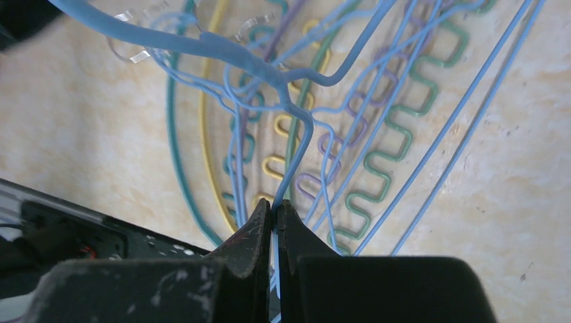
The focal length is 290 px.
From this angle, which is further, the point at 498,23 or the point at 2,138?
the point at 2,138

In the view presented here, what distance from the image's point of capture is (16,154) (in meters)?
0.442

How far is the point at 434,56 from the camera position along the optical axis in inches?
10.27

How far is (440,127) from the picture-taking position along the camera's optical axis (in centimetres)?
27.2

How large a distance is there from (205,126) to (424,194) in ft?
0.809

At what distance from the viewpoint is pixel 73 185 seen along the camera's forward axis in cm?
42.2

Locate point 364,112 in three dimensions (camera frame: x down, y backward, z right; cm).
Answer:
(-5.1, -28.8, 7.8)

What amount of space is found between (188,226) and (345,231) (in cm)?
20.1

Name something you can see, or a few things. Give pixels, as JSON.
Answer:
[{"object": "light-blue wire hanger", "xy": [305, 149]}]

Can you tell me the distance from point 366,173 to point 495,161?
0.116 m

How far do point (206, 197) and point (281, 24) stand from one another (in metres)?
0.216

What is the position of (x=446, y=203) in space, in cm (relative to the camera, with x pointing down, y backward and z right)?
(3.9, -28.4, 15.8)

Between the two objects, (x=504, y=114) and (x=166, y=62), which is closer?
(x=504, y=114)

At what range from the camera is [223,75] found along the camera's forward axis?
316 mm

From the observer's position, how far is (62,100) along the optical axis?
1.293 ft

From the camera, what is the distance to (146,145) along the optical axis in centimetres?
37.0

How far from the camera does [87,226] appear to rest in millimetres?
415

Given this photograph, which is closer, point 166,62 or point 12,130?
point 166,62
